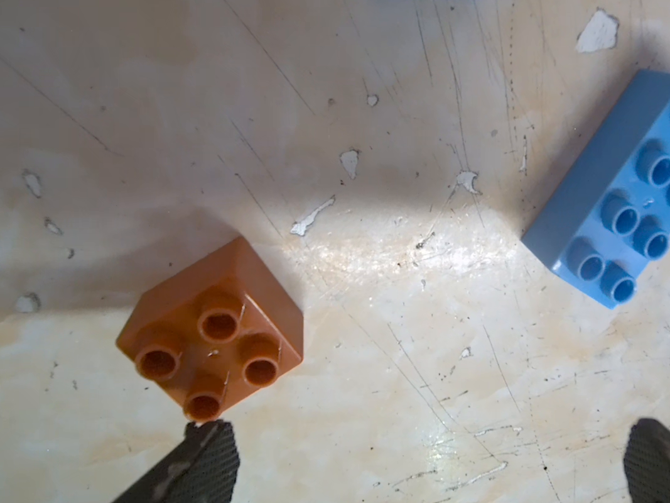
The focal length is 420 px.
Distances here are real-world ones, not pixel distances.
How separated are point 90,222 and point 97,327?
0.03 meters

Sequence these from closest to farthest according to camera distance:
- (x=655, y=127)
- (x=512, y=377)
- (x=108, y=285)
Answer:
(x=655, y=127) < (x=108, y=285) < (x=512, y=377)

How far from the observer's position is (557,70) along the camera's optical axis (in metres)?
0.11

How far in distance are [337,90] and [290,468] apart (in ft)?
0.41

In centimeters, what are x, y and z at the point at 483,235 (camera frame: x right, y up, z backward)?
(4.8, 0.5, -12.9)

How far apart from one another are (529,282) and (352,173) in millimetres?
73

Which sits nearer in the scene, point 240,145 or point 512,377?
point 240,145

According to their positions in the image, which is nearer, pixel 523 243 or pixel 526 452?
pixel 523 243

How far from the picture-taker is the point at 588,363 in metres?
0.16

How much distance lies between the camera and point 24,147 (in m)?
0.11

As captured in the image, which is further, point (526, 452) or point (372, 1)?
point (526, 452)

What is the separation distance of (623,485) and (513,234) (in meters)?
0.16

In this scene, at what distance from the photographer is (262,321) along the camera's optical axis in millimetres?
112

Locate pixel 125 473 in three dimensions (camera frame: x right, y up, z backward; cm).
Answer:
(-6.2, -6.4, -15.6)

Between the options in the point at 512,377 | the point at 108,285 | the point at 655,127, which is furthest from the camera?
the point at 512,377

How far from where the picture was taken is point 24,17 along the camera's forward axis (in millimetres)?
99

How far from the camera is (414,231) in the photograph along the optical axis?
127 millimetres

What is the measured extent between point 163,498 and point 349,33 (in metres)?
0.10

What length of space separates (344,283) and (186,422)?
0.213 ft

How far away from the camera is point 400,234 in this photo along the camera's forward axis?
5.00 inches

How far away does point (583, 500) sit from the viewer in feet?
0.64

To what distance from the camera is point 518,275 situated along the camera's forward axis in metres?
0.14

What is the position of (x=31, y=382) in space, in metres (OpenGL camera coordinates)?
(-0.079, -0.032, -0.139)
